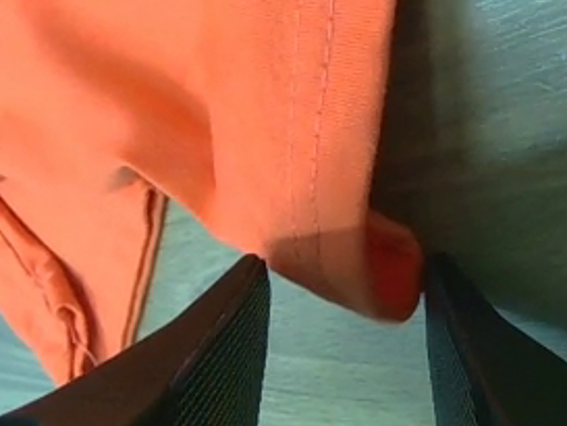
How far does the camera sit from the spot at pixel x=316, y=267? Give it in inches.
The depth is 6 in.

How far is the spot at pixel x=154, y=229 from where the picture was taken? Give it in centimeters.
Approximately 21 cm.

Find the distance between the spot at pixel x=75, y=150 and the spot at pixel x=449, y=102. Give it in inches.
~4 in

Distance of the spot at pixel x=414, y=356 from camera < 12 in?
Yes.

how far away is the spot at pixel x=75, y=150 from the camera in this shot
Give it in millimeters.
It's 197 mm away.

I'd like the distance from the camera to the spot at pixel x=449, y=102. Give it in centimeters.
The depth is 13 cm.

